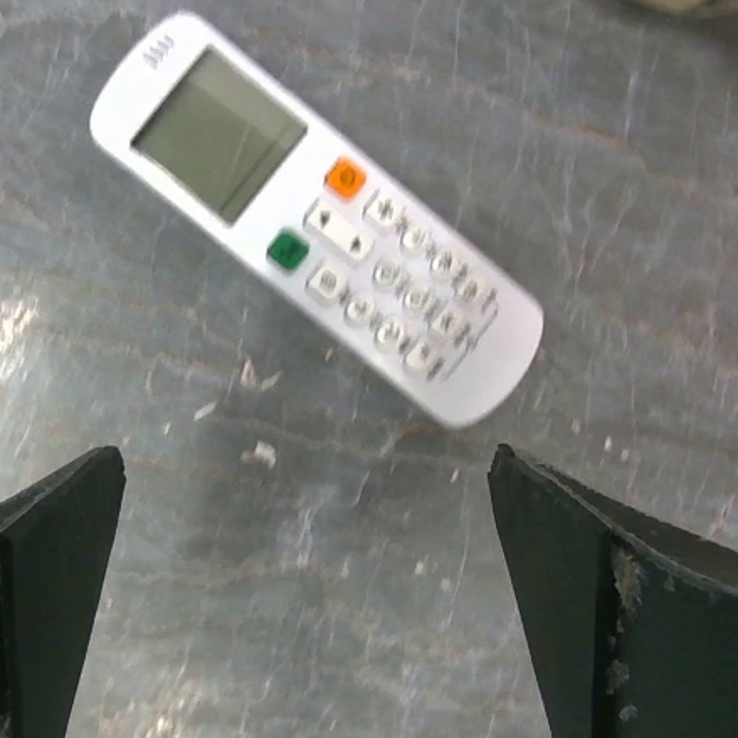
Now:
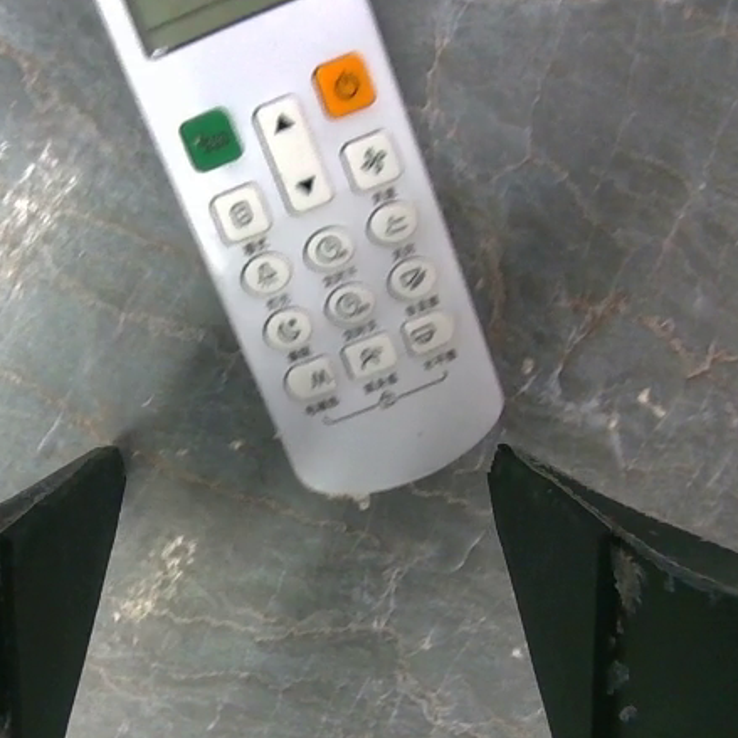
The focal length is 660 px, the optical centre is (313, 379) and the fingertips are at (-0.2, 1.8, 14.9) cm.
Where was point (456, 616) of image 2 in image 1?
[363, 543]
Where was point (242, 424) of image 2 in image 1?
[169, 411]
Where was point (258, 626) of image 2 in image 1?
[206, 575]
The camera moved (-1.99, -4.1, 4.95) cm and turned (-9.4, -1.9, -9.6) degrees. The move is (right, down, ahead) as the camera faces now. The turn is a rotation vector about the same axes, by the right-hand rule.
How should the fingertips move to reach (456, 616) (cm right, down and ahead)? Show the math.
In image 1: (363, 543)
Lens distortion: small
Corrected for the turn = (363, 543) rotated by (9.4, 1.9, 9.6) degrees = (365, 440)
Disparity in y = 440 - 616 = -176 px
Pixels from centre = 440 - 379 = 61 px
Depth = (focal length * move down - pixels from centre * move ahead) / disparity = (660 * (-4.1) - 61 * 4.95) / (-176) = (-2706 - 301.95) / (-176) = -3007.95 / (-176) = 17.1 cm
Right of the camera = (x - centre x) * depth / focal length = (456 - 313) * 17.1 / 660 = 3.7 cm
Down from the camera = (y - centre y) * depth / focal length = (616 - 379) * 17.1 / 660 = 6.1 cm
Offset = (right, down, depth) - fingertips = (3.7, 6.1, 17.1) - (-0.2, 1.8, 14.9) = (3.9, 4.3, 2.2) cm
Is that point where the fingertips would close? no
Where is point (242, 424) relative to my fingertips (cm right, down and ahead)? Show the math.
In image 1: (169, 411)
Lens distortion: small
Corrected for the turn = (169, 411) rotated by (9.4, 1.9, 9.6) degrees = (196, 280)
Disparity in y = 280 - 424 = -144 px
Pixels from centre = 280 - 379 = -99 px
Depth = (focal length * move down - pixels from centre * move ahead) / disparity = (660 * (-4.1) - (-99) * 4.95) / (-144) = (-2706 - (-490.05)) / (-144) = -2215.95 / (-144) = 15.4 cm
Right of the camera = (x - centre x) * depth / focal length = (242 - 313) * 15.4 / 660 = -1.7 cm
Down from the camera = (y - centre y) * depth / focal length = (424 - 379) * 15.4 / 660 = 1.1 cm
Offset = (right, down, depth) - fingertips = (-1.7, 1.1, 15.4) - (-0.2, 1.8, 14.9) = (-1.5, -0.7, 0.5) cm
Is that point where the fingertips would close? maybe
